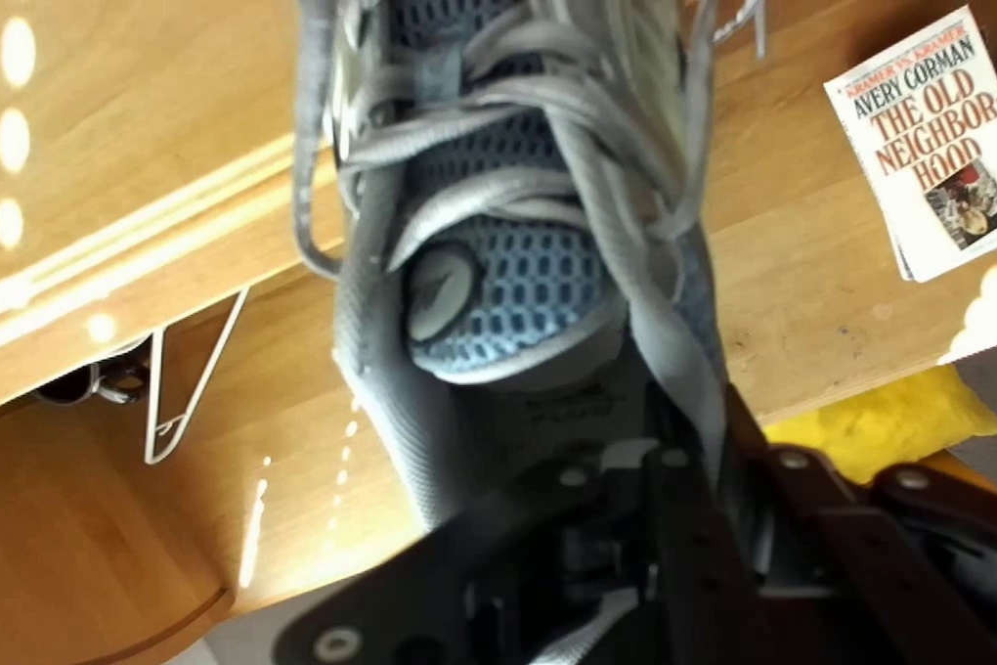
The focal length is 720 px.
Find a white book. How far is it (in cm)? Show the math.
Pixel: (919, 101)
Opposite edges: (896, 44), (981, 253)
Size in the image = √((981 - 896)² + (253 - 44)²) = 226 px
Actual size ≈ 17.5 cm
Distance = focal length × actual size / size in the image = 720 × 17.5 / 226 = 55.8 cm
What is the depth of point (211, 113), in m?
0.224
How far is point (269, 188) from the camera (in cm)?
23.9
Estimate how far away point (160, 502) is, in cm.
75.9
